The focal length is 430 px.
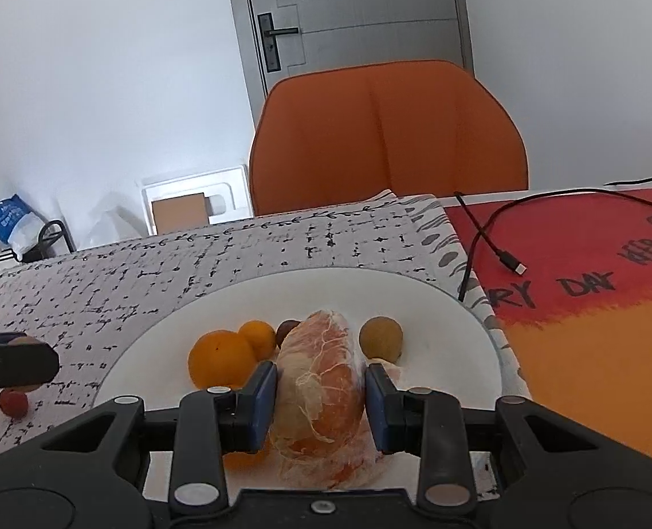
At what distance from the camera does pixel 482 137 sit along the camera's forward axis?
0.694 meters

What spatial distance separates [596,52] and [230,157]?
1.394 m

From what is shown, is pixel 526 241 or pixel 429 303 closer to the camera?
pixel 429 303

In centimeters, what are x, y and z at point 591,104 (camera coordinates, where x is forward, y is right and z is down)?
(81.9, 62.8, -38.0)

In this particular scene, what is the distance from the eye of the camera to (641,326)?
239mm

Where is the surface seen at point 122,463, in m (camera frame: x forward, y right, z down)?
(0.065, -0.037, 0.036)

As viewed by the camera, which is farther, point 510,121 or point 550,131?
point 550,131

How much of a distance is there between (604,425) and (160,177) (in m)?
1.834

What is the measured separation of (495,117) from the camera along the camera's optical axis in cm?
68.1

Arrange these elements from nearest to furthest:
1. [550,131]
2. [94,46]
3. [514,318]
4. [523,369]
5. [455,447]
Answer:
[455,447]
[523,369]
[514,318]
[550,131]
[94,46]

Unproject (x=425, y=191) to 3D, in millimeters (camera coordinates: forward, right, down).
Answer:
(747, 178, -131)

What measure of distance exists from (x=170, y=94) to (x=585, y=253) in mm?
1662

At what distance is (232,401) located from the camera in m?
0.096

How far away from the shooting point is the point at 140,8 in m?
1.395

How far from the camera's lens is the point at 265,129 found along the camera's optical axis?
2.231ft

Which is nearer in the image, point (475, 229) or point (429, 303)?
point (429, 303)

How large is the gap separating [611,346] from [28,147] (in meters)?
2.211

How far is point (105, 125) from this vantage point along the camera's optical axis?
161.5cm

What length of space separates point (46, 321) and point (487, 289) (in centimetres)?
40.5

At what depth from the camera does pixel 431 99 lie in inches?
28.49

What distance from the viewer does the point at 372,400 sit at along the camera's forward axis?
0.374 feet

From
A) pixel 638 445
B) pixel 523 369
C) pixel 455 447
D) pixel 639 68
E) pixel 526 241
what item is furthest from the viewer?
pixel 639 68

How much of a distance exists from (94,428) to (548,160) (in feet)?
4.266
